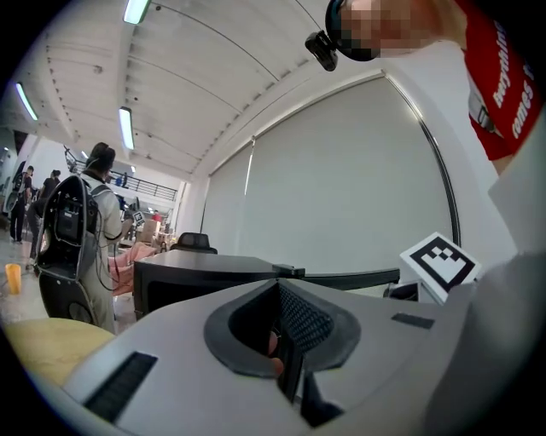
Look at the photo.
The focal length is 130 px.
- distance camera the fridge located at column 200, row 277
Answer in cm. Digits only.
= 23.6
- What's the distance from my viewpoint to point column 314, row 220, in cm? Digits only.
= 93.3
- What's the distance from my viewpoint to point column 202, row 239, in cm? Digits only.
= 135.6
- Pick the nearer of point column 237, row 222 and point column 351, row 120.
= point column 351, row 120
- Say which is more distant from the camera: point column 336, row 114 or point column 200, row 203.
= point column 200, row 203
